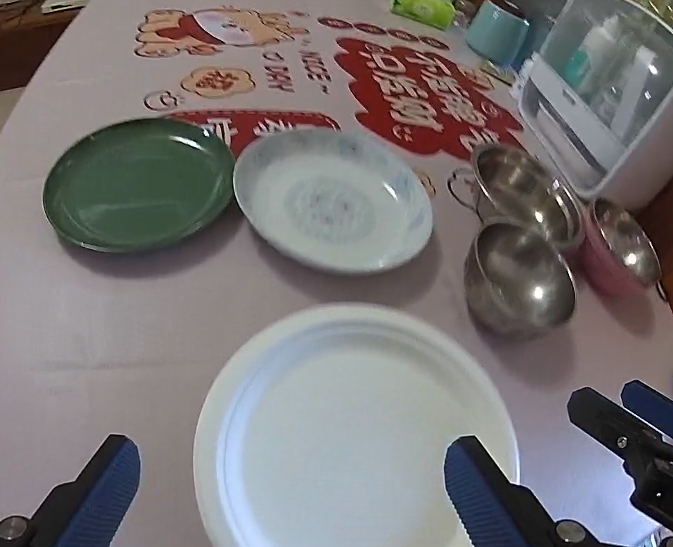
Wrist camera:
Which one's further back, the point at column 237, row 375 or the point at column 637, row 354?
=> the point at column 637, row 354
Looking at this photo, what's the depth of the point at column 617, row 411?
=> 0.155 m
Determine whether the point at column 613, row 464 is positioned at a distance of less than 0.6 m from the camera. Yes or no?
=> yes
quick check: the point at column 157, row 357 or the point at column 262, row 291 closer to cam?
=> the point at column 157, row 357
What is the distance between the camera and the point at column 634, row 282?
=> 0.389 m
